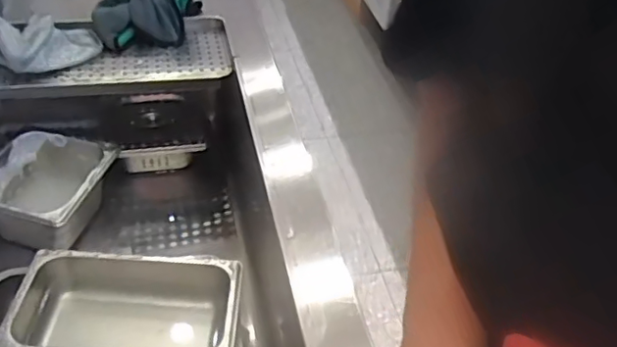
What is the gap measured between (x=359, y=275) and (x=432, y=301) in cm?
130.3

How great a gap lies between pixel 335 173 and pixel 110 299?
1210 millimetres

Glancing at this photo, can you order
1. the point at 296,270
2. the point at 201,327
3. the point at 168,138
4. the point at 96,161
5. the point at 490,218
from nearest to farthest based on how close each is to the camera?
the point at 490,218
the point at 201,327
the point at 96,161
the point at 168,138
the point at 296,270

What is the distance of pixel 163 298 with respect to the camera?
739 millimetres

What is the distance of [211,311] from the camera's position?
0.731 meters

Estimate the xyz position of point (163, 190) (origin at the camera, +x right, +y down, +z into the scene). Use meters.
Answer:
(-0.228, 0.027, 0.956)

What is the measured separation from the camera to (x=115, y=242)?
2.803 ft

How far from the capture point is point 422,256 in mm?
373

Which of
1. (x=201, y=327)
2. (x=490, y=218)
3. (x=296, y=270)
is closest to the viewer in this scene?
(x=490, y=218)

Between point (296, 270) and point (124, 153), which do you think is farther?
point (296, 270)

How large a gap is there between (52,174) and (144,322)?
30.6 cm

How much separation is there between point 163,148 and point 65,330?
1.024ft

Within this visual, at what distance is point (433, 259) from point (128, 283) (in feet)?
1.574

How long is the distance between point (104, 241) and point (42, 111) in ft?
0.841

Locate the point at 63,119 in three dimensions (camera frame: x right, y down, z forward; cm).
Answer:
(-40.0, -8.9, 98.0)

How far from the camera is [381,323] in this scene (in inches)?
61.68

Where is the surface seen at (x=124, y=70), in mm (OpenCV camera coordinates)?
(-261, -146, 854)

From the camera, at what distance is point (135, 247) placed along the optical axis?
0.848m

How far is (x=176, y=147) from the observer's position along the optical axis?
916 mm

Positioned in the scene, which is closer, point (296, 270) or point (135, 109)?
point (135, 109)

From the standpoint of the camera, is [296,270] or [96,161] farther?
[296,270]

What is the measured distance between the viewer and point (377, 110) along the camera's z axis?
7.455 feet

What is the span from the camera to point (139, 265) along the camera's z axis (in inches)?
29.18
